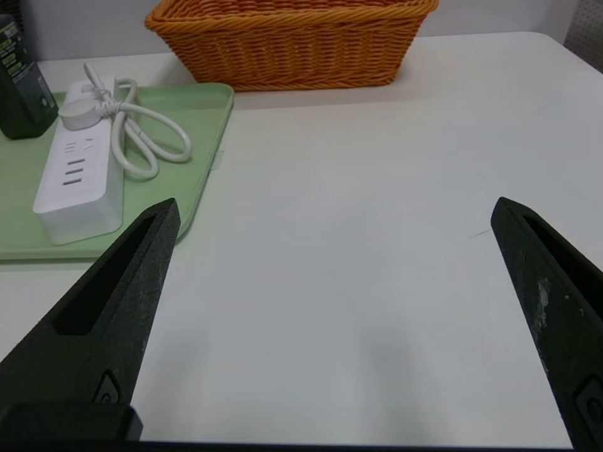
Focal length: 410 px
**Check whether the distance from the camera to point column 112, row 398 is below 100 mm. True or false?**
True.

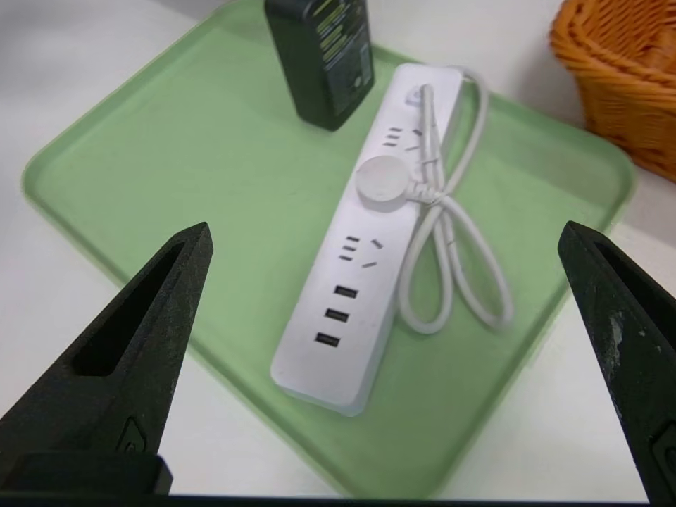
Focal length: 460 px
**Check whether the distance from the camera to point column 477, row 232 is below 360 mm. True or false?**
True.

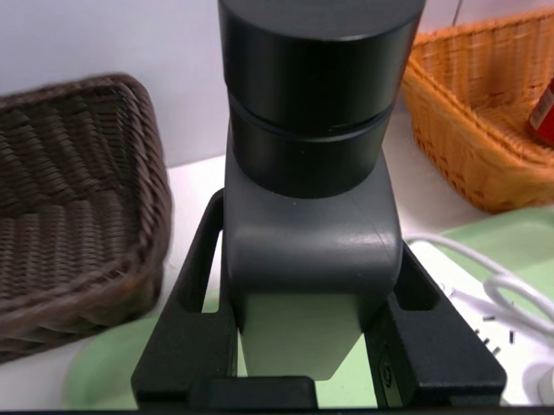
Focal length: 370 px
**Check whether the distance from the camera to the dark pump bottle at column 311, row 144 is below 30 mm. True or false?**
False.

